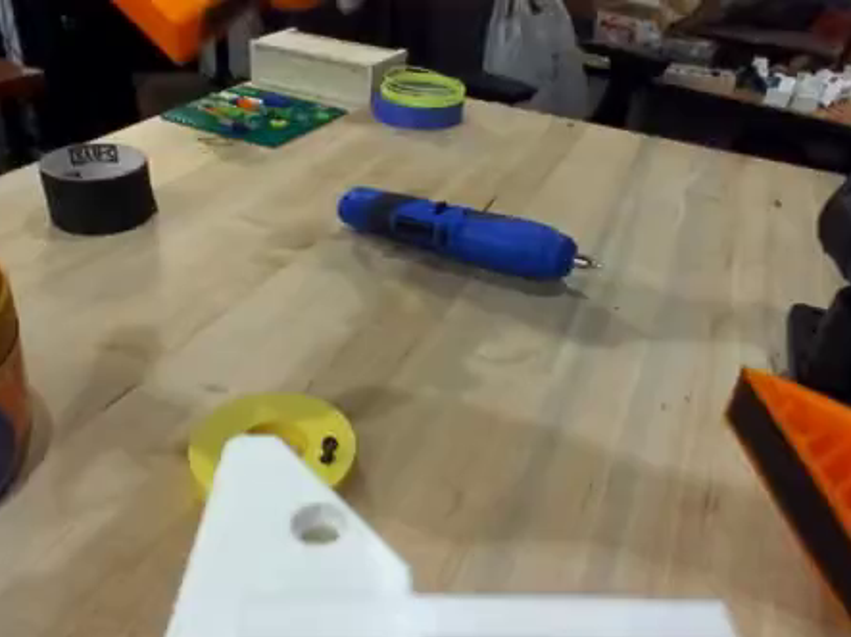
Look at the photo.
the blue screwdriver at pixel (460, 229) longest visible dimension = 0.210 m
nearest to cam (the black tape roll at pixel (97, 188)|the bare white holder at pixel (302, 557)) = the bare white holder
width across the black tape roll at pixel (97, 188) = 0.084 m
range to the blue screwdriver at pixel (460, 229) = 0.564 m
